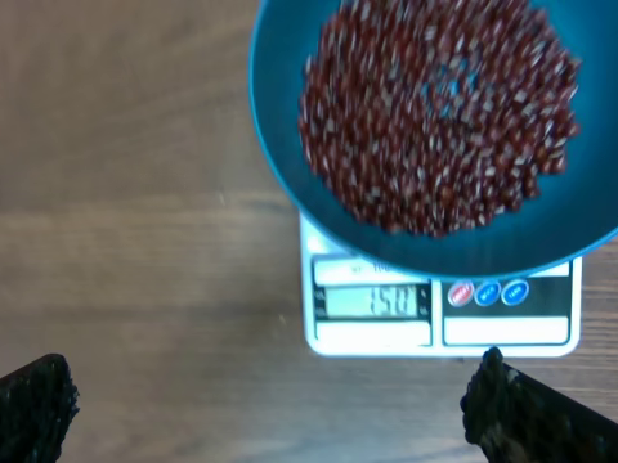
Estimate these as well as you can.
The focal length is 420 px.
Prompt: Say the depth of the spot at pixel (376, 107). Use m. Tell me briefly.
Response: It's about 0.214 metres away.

Prompt: camera to the spot at pixel (568, 50) distance pls
Use m. Tell me briefly.
Response: Maybe 0.209 metres.

Prompt: Seen from the camera, which is farther off, the spot at pixel (312, 82) or the spot at pixel (26, 233)? Tell me briefly.
Response: The spot at pixel (26, 233) is further.

Prompt: Which would the camera see as farther away: the spot at pixel (336, 228) or the spot at pixel (422, 23)? Tell me briefly.
Response: The spot at pixel (422, 23) is further.

Prompt: Quick one: depth of the spot at pixel (523, 115), in m? Tell me briefly.
Response: Looks like 0.210 metres.

Prompt: I'm wondering how far the spot at pixel (26, 233) is from the spot at pixel (336, 228). Use m. Tell me briefly.
Response: Around 0.245 metres, point to point.

